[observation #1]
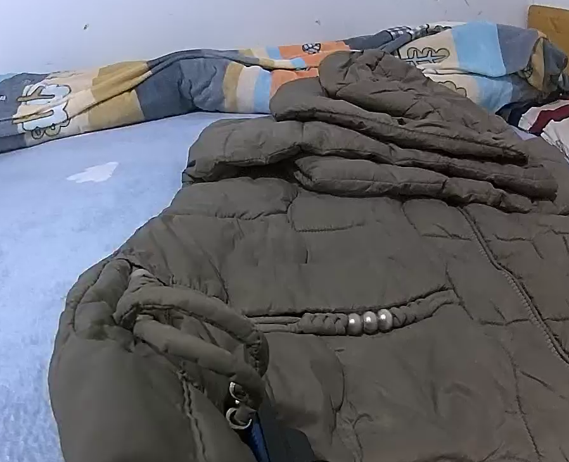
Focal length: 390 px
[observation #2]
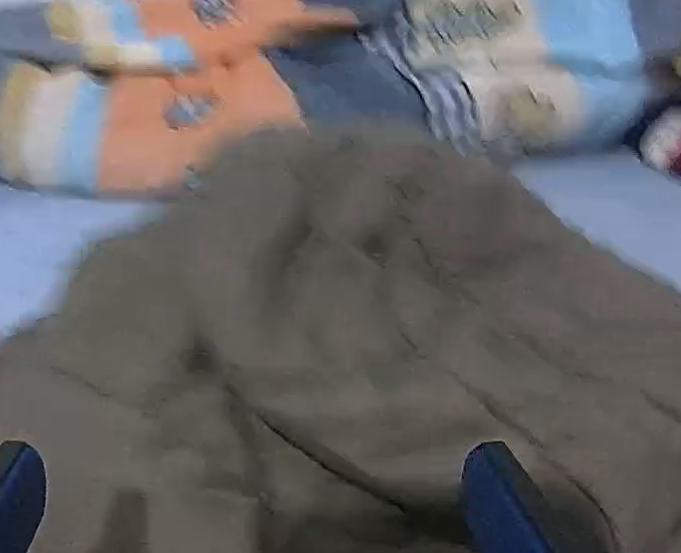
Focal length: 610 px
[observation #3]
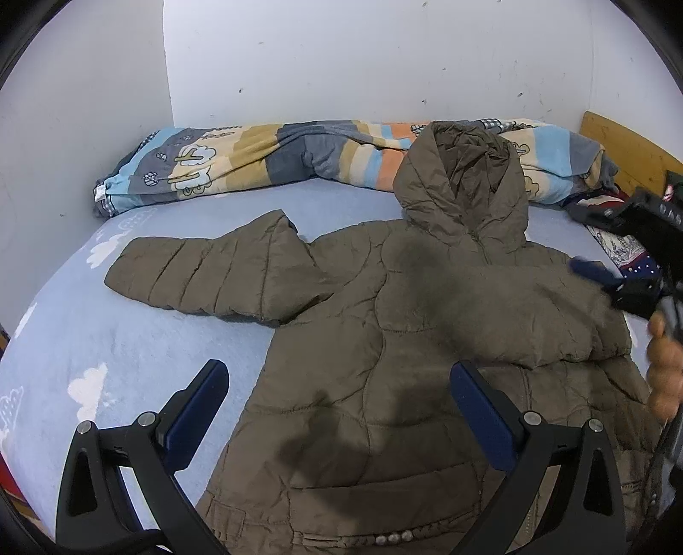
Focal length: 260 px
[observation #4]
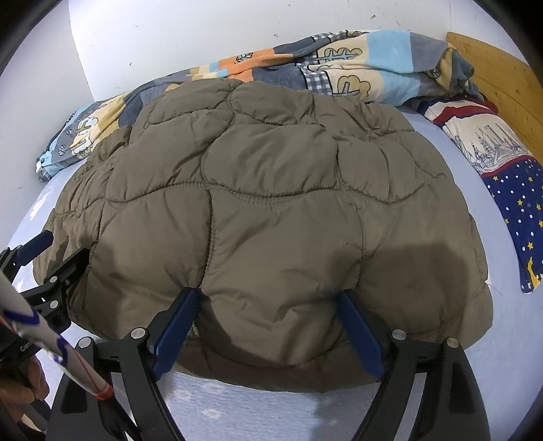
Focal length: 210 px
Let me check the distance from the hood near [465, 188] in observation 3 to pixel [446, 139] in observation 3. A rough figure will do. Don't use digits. one hundred nine millimetres
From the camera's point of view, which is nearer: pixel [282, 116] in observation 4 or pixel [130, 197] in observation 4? pixel [130, 197] in observation 4
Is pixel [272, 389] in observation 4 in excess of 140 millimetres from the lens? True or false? false
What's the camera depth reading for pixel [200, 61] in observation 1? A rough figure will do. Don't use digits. seven hundred forty-four millimetres
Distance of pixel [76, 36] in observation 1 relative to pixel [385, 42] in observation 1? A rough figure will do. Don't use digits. nine hundred forty millimetres
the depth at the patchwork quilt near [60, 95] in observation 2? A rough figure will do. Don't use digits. four hundred forty-nine millimetres
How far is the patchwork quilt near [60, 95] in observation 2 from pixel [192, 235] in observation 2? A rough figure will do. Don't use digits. three hundred eighteen millimetres
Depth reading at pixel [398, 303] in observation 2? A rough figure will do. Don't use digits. two hundred millimetres
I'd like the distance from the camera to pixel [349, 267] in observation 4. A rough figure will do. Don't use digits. one hundred fifteen millimetres
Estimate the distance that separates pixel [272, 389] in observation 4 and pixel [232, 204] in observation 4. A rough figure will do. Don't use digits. one hundred thirteen millimetres
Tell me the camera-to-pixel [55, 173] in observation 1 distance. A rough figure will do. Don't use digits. five hundred twenty millimetres
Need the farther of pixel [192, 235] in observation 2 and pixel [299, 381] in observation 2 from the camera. pixel [192, 235] in observation 2
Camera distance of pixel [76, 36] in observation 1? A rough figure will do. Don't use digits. one thousand forty-three millimetres
